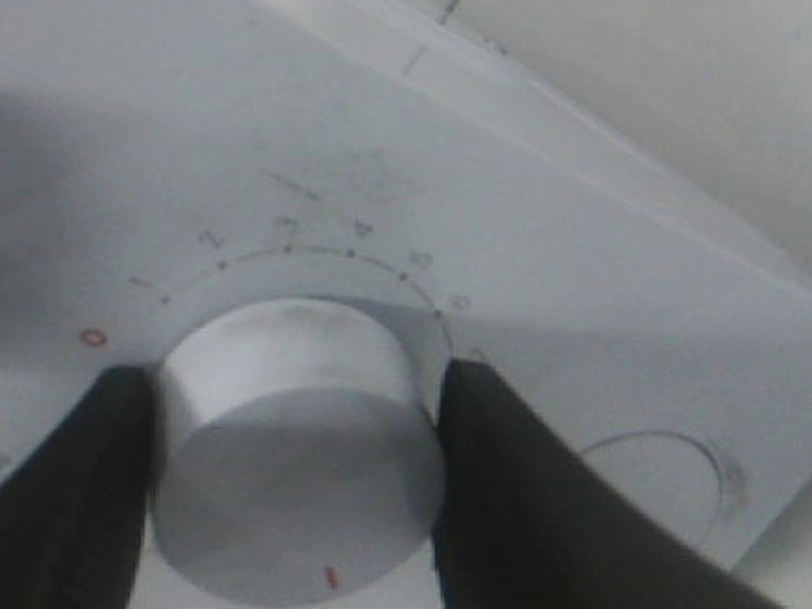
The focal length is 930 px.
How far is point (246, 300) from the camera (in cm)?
11.6
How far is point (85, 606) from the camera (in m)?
0.088
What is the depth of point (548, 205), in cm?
11.9
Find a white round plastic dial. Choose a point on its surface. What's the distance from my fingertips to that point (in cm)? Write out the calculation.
Where the fingertips would meet: pixel (285, 440), depth ≈ 12.0 cm
White round plastic dial: pixel (300, 467), depth ≈ 10.7 cm
Forward = object depth − fingertip depth = 10.7 − 12.0 = -1.3 cm
Right of the fingertips ≈ 0.2 cm
Down from the fingertips ≈ 0.0 cm
Total distance = √(forward² + right² + down²) = √((-1.3)² + 0.2² + 0.0²) = 1.3 cm
